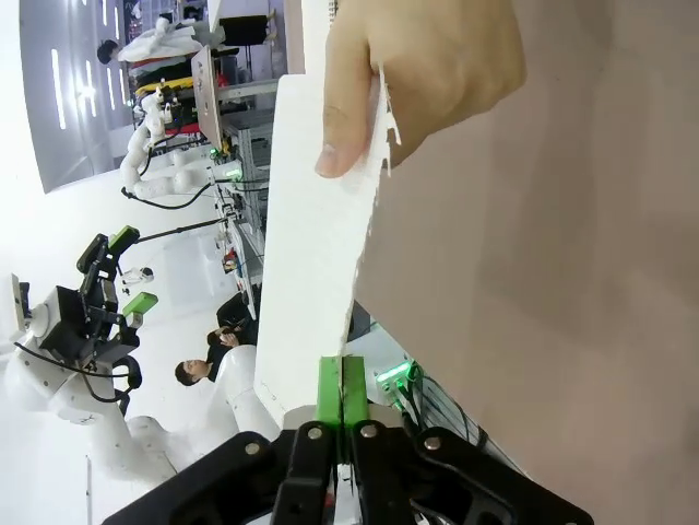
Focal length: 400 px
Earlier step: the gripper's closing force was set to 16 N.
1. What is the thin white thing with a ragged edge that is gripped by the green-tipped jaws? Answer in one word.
Paper
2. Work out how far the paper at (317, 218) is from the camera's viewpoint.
around 18.9 centimeters
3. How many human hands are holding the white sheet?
One hand
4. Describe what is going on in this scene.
A gripper with green tips holds one end of a white sheet with a torn edge while a person's hand holds the other end. The view is turned sideways, and behind it is a bright room with white robot arms, equipment and a couple of people. A plain brownish surface fills the right side.
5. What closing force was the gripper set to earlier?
16 N
